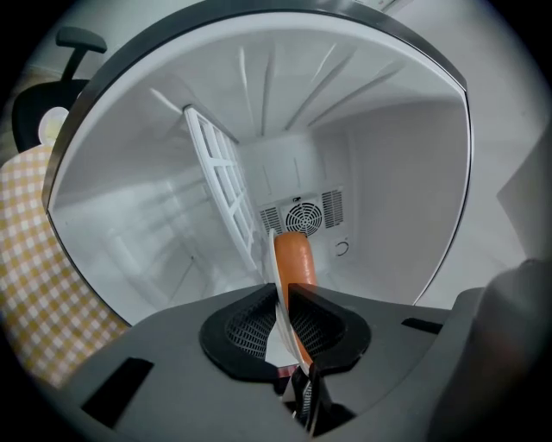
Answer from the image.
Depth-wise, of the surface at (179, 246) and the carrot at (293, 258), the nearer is the carrot at (293, 258).
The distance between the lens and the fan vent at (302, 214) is 263 millimetres.
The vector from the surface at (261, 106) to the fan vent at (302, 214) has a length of 205 millimetres.
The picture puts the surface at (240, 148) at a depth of 199 millimetres.
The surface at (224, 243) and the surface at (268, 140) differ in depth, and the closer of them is the surface at (268, 140).
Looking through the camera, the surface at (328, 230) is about 299 millimetres away.
